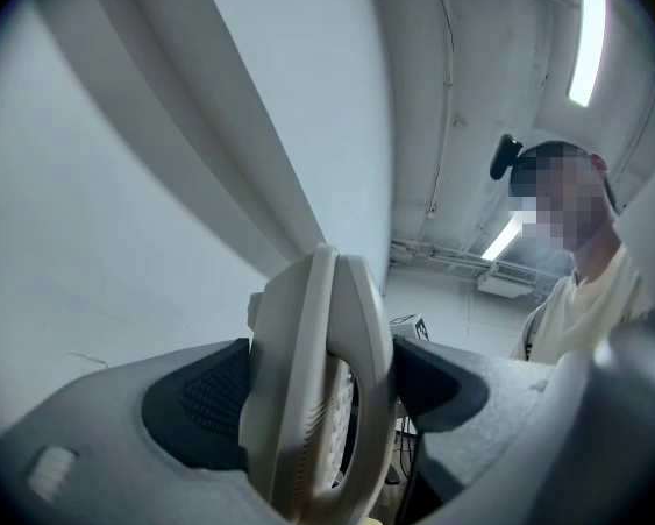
Can you estimate how far point (285, 153) is from point (467, 217)? I need it in feet. No need to be exact. The direct distance between point (467, 217) and point (285, 153) works out to 9 feet.
Estimate the distance from the camera to point (467, 217). I need it in feet. No need to be exact. Point (467, 217) lies at roughly 7 feet from the camera.
Looking at this photo, would you say point (489, 228) is nearer to the camera than point (389, 121)? no
i need the depth for point (399, 225)
I need it in feet. No need to be exact. In camera coordinates, point (399, 225) has a depth of 9 feet.
